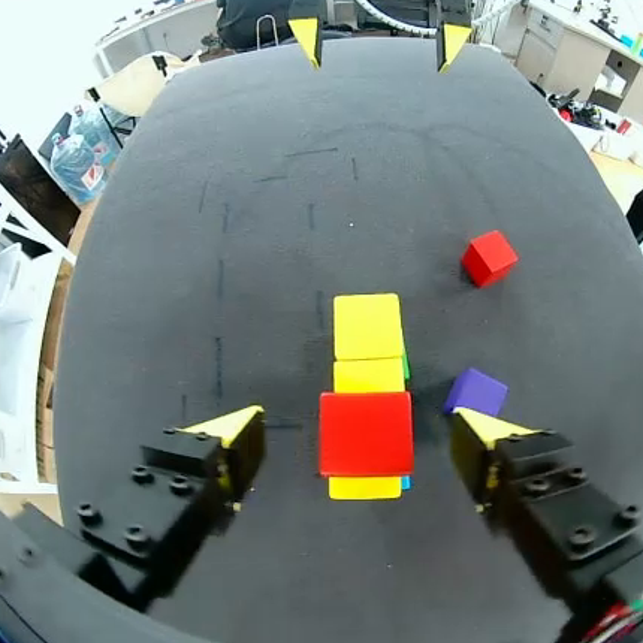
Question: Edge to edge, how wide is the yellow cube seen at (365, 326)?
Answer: 0.031 meters

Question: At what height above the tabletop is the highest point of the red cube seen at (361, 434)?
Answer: 0.119 meters

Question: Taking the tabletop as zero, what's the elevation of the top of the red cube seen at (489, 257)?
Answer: 0.031 meters

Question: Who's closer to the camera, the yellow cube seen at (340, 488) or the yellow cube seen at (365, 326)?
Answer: the yellow cube seen at (340, 488)

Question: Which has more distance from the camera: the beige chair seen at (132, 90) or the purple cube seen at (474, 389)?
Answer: the beige chair

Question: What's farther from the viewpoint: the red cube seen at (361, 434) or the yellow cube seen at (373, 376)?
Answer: the yellow cube

